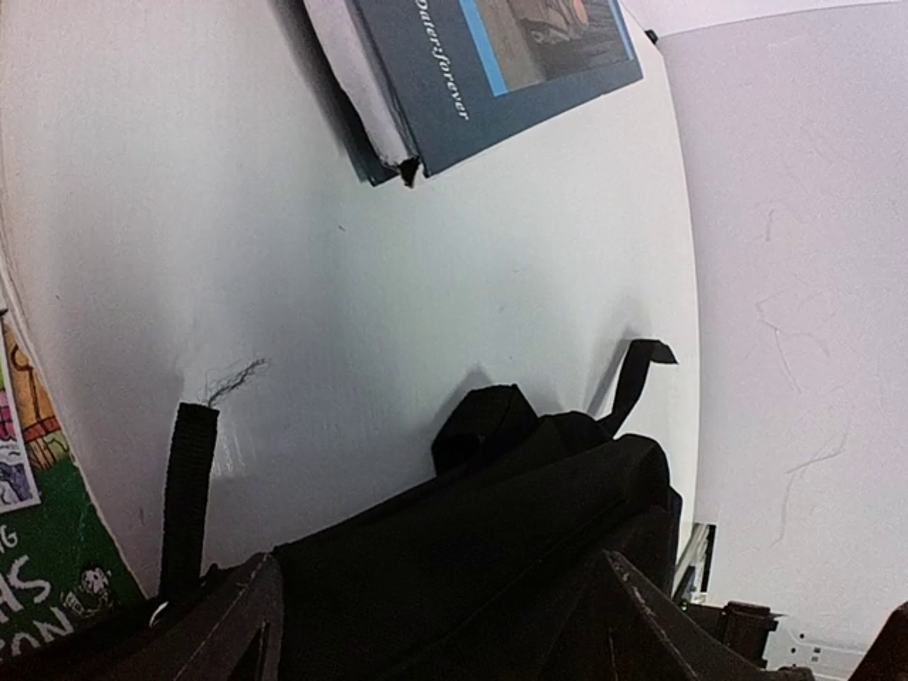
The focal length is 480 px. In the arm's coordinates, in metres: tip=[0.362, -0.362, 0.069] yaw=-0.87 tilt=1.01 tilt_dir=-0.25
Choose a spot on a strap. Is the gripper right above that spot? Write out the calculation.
Strap: at (193, 440)
Where the gripper would land: (278, 513)
Error right in the image ≈ -0.028 m
Error up in the image ≈ 0.026 m
Image right, in the arm's axes = (cos(yaw), sin(yaw)) = (cos(-0.87), sin(-0.87)) = (0.645, -0.764)
Image up, in the arm's axes = (-sin(yaw), cos(yaw)) = (0.764, 0.645)
Move = error right · image right + error up · image up = -0.028 · (0.645, -0.764) + 0.026 · (0.764, 0.645) = (0.002, 0.038) m
Target = tip + move = (0.362, -0.362) + (0.002, 0.038) = (0.364, -0.324) m
Length of the move = √(0.002² + 0.038²) = 0.038 m
Lined up (within 0.02 m)? 0.038 ≥ 0.02, so no
